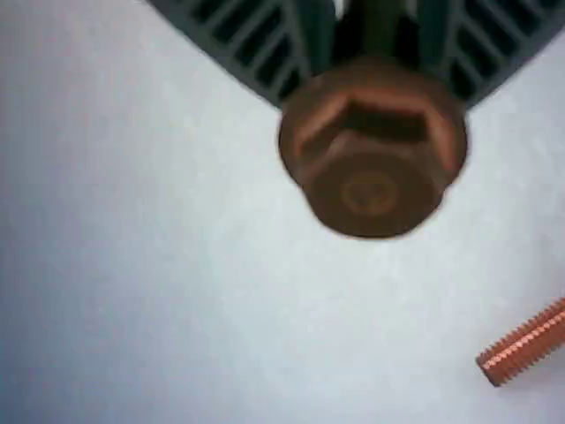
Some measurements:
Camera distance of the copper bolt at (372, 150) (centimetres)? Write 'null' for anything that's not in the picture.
Somewhere near 6.8 centimetres.
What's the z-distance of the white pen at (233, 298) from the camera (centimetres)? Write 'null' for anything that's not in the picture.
null
